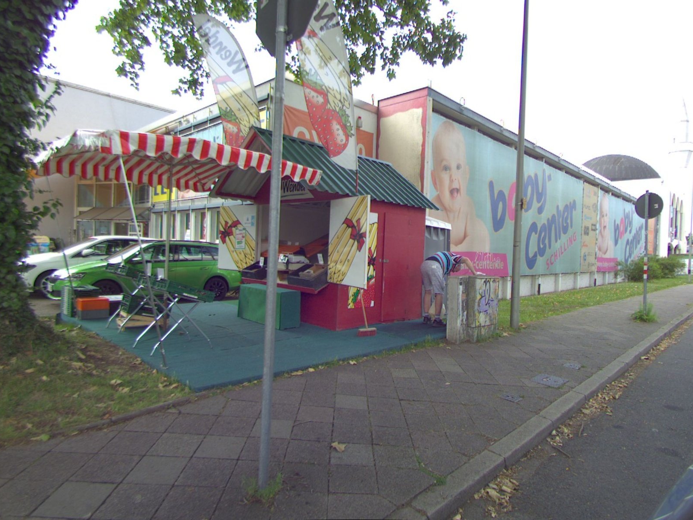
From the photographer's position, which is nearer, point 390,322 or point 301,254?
point 390,322

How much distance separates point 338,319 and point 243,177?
311 centimetres

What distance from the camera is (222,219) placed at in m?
8.72

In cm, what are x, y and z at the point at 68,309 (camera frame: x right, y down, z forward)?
(-450, 76, 708)

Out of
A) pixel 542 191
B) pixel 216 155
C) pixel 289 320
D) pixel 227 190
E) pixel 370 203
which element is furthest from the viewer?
pixel 542 191

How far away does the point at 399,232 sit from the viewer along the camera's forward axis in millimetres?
7567

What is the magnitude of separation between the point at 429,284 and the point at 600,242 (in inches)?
1154

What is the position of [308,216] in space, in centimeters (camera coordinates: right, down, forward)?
(-83, -91, 932)

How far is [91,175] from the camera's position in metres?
6.86

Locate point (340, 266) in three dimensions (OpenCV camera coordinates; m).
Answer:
(-0.08, 0.10, 6.43)

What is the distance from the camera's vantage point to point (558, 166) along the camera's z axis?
25.4 metres

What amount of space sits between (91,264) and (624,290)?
1936cm

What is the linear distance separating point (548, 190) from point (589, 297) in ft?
34.5

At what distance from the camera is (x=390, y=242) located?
7405mm

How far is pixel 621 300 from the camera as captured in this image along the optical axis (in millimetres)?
14022

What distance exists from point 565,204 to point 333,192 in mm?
23328

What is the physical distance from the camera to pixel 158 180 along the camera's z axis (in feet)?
24.7

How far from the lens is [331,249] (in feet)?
21.8

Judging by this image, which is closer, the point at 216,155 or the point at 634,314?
the point at 216,155

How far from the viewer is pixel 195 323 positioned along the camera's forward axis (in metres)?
6.86

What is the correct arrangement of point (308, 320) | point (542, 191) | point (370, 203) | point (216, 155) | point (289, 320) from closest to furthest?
1. point (216, 155)
2. point (370, 203)
3. point (289, 320)
4. point (308, 320)
5. point (542, 191)

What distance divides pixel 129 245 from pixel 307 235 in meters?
4.69

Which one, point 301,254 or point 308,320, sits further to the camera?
point 301,254
